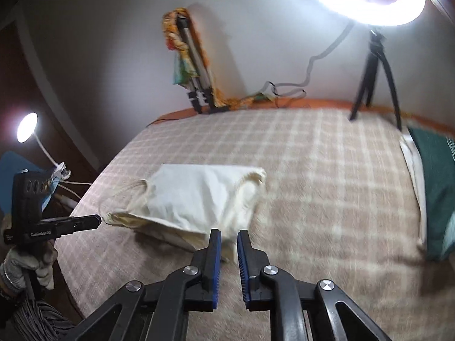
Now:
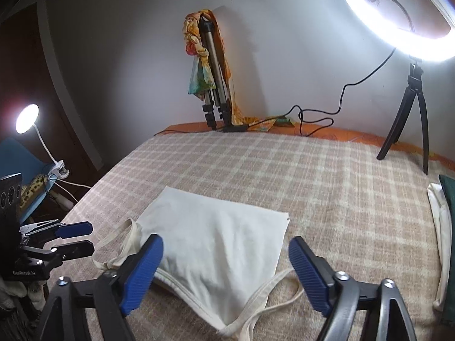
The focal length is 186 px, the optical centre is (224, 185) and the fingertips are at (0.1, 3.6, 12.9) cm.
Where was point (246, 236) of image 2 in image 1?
[228, 183]
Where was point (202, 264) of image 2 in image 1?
[193, 207]
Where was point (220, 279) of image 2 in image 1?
[207, 215]
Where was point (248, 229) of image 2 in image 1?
[229, 179]
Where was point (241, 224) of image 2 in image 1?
[223, 176]
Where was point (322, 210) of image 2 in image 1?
[294, 164]
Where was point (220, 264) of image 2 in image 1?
[207, 205]
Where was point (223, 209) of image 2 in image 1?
[209, 170]
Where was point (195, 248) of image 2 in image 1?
[187, 199]
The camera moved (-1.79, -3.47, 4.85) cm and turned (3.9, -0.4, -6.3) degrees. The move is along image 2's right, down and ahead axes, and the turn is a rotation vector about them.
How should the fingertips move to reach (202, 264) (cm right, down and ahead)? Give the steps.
In image 1: (193, 207)
Lens distortion: too large to triangulate
Estimated depth ≈ 18.6 cm
Right of the camera ≈ -2.3 cm
Down from the camera ≈ 8.4 cm
Offset = (right, down, depth) − fingertips = (-2.3, 8.4, 18.6) − (0.1, 3.6, 12.9) = (-2.4, 4.8, 5.7) cm
Would closing now pinch that exact spot? no
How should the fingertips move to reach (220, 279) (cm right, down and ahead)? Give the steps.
In image 1: (207, 215)
Lens distortion: too large to triangulate
Estimated depth ≈ 17.6 cm
Right of the camera ≈ -0.4 cm
Down from the camera ≈ 9.7 cm
Offset = (right, down, depth) − fingertips = (-0.4, 9.7, 17.6) − (0.1, 3.6, 12.9) = (-0.5, 6.1, 4.7) cm
Would closing now pinch that exact spot? no
